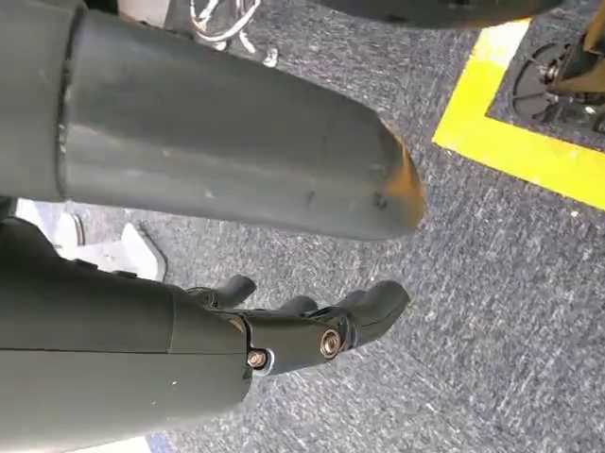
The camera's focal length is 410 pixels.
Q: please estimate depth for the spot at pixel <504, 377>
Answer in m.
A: 0.529 metres, roughly.
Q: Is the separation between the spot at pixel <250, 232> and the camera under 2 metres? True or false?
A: true
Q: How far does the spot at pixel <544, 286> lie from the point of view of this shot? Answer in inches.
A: Depth: 19.6 inches.
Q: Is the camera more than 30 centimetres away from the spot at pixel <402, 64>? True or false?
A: true
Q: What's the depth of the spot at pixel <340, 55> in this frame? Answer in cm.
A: Roughly 72.1 centimetres from the viewpoint.
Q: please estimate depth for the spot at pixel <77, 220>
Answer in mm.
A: It's roughly 1601 millimetres from the lens.
